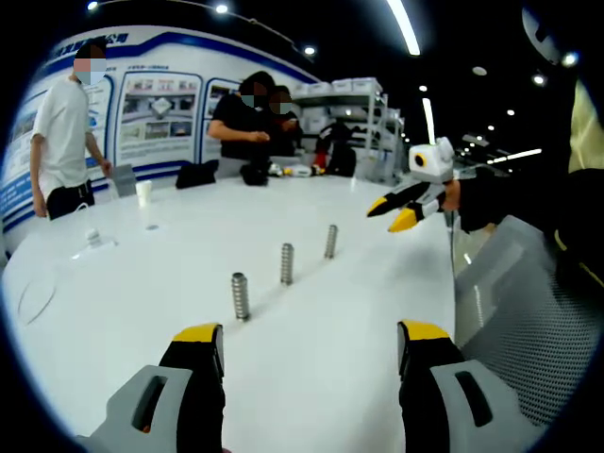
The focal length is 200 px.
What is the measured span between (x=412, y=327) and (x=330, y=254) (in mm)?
255

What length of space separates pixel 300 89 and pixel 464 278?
3259 millimetres

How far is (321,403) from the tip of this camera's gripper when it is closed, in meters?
0.080

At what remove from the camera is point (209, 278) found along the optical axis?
10.10 inches

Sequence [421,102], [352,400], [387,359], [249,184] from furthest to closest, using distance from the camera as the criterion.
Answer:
[421,102] > [249,184] > [387,359] > [352,400]

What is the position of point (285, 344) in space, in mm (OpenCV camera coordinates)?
(-21, 111, 175)

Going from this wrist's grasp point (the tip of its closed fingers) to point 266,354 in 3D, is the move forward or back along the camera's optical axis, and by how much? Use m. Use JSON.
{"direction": "forward", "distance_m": 0.046}

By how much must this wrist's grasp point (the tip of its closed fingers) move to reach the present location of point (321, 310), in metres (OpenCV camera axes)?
(0.013, 0.035, 0.112)

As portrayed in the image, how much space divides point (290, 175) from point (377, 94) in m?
1.895

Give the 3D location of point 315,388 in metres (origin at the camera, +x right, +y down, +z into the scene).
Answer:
(0.007, 0.132, 0.132)

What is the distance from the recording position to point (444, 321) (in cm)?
20.5

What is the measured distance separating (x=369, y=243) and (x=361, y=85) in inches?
97.94

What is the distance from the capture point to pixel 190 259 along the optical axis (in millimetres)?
292

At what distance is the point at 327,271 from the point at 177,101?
2321 mm

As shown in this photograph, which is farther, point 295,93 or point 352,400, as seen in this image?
point 295,93

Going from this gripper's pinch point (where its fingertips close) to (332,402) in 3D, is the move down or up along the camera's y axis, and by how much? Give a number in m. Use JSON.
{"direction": "down", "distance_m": 0.080}

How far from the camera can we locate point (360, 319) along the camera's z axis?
0.216 m

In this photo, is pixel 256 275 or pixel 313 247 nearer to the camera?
pixel 256 275

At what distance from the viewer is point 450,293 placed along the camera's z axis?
0.264 m

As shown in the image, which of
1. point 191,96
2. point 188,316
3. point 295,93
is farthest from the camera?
point 295,93

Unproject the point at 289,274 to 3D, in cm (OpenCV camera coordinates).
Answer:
(-2.3, 5.5, 25.8)

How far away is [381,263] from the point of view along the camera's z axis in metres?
0.345

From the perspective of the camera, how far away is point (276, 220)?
509mm

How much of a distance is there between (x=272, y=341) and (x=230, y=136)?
48.06 inches

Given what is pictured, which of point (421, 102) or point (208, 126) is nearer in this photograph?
point (208, 126)

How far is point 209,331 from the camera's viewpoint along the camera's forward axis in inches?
3.43

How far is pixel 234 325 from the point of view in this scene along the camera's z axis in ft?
0.619
